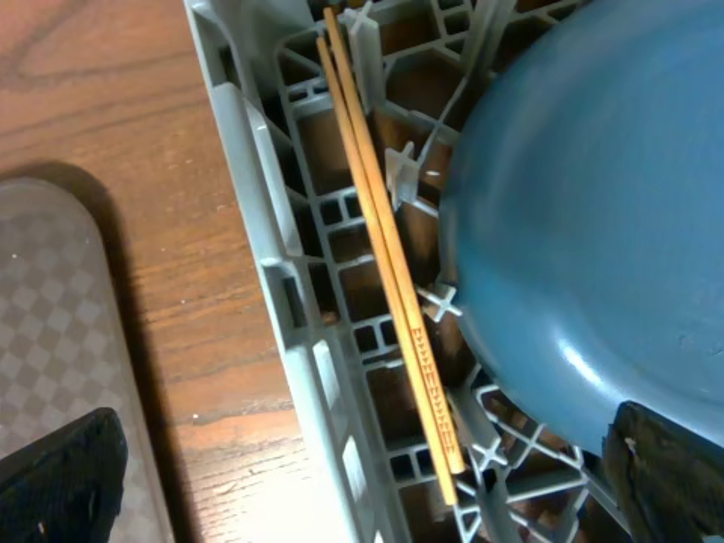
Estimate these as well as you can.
I want to know how far pixel (620,320) is from the camera.
1) 103 mm 2) 161 mm 3) 66 mm
2
hey which is further back, pixel (331,178) or pixel (303,389)
1) pixel (331,178) 2) pixel (303,389)
1
How far is pixel (138,205) to pixel (331,178)?
1) 112 mm 2) 202 mm 3) 365 mm
1
dist pixel (395,214) to pixel (303,389)?
1) 74 mm 2) 44 mm 3) 123 mm
3
